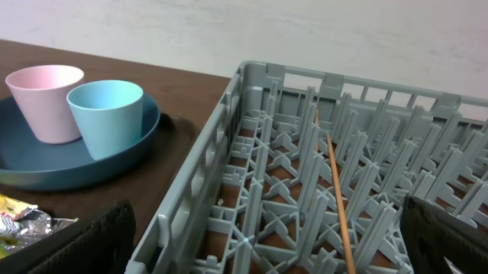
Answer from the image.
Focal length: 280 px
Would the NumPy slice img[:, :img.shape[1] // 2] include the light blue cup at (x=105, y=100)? yes
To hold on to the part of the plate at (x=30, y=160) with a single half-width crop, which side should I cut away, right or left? right
